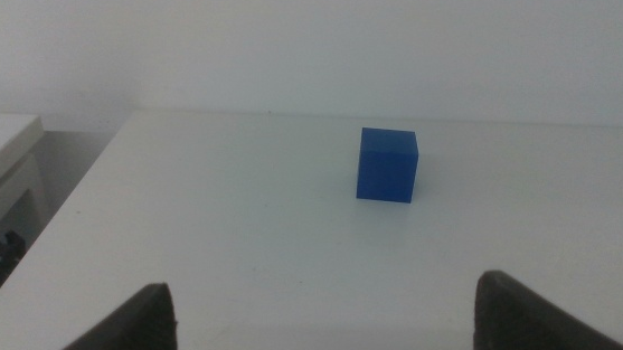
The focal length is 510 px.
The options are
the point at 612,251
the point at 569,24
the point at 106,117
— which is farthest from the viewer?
the point at 106,117

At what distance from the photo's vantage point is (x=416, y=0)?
0.57 metres

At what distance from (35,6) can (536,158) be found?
1.935 feet

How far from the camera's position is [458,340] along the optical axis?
0.32 m

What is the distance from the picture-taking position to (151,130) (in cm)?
59.7

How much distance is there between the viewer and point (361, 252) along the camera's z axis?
0.40 metres

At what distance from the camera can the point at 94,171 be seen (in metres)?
0.51

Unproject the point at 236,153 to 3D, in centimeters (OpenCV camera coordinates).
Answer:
(-8.1, -2.3, 54.9)

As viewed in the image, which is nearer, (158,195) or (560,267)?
(560,267)

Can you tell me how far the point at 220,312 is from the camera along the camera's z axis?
1.126 feet

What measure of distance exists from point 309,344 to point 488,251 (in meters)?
0.17

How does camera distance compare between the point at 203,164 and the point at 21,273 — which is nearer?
the point at 21,273

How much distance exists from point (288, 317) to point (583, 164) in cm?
38.6

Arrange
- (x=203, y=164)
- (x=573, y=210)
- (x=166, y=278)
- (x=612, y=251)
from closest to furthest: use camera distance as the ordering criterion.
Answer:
(x=166, y=278) → (x=612, y=251) → (x=573, y=210) → (x=203, y=164)

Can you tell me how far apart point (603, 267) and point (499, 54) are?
29.9cm

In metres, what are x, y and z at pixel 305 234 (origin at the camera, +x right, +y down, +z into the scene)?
(-0.005, 0.050, 0.423)

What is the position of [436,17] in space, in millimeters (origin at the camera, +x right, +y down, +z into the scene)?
(143, -180, 582)

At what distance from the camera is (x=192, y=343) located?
0.32 metres

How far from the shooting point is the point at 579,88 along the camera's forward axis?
616 millimetres

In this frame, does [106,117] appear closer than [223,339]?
No

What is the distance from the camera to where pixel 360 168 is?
45.0cm

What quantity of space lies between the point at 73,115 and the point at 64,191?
0.12 meters

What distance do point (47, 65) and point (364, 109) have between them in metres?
0.39
